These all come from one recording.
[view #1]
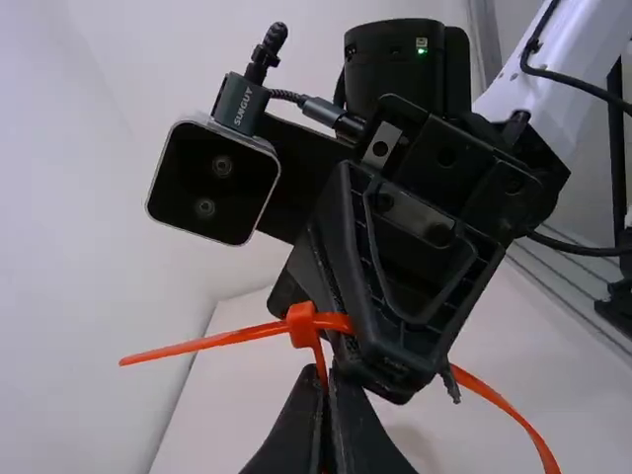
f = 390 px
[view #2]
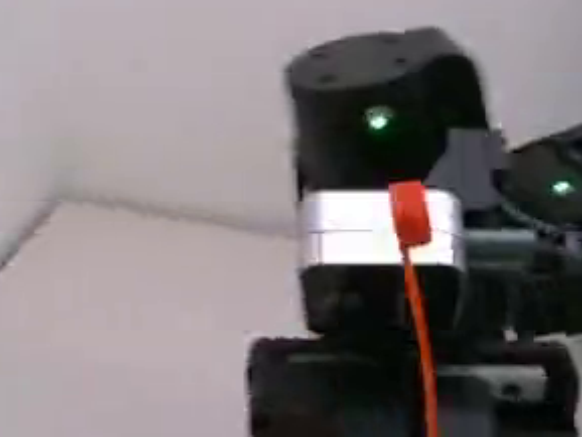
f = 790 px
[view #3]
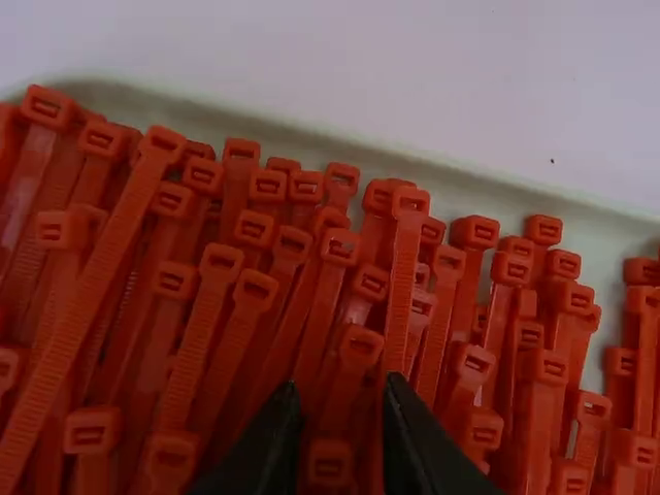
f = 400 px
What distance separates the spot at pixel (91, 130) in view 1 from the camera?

around 729 mm

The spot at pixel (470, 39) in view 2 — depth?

around 915 mm

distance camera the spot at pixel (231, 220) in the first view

around 154 mm

